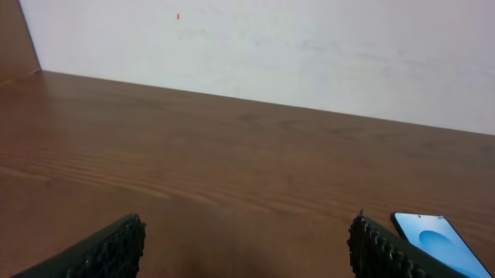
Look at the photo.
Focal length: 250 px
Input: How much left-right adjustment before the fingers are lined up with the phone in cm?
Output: 22.4 centimeters to the right
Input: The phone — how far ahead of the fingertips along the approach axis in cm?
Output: 16.0 centimeters
